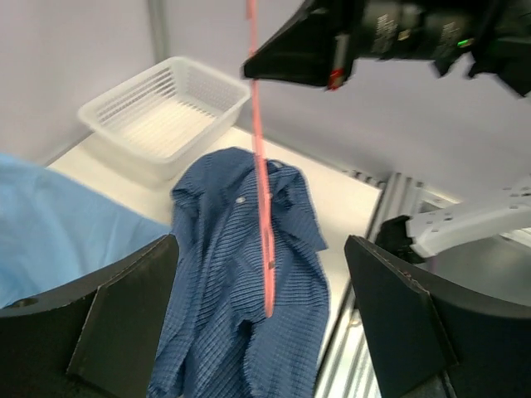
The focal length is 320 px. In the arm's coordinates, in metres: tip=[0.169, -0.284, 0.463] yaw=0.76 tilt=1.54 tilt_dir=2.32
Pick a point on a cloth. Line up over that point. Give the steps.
Cloth: at (220, 350)
Spot straight below the gripper: (225, 388)
Gap right in the picture ~ -0.012 m
Gap up in the picture ~ 0.042 m
Picture right, in the arm's axes = (cos(yaw), sin(yaw)) = (cos(0.76), sin(0.76)) = (0.725, 0.689)
Picture up, in the arm's axes = (-sin(yaw), cos(yaw)) = (-0.689, 0.725)
Move = gap right * picture right + gap up * picture up = -0.012 * (0.725, 0.689) + 0.042 * (-0.689, 0.725) = (-0.038, 0.022) m
New position = tip + move = (0.169, -0.284) + (-0.038, 0.022) = (0.131, -0.262) m
Distance to move = sqrt((-0.038)**2 + 0.022**2) = 0.044 m
Lined up already (within 0.02 m)? 0.044 >= 0.02, so no
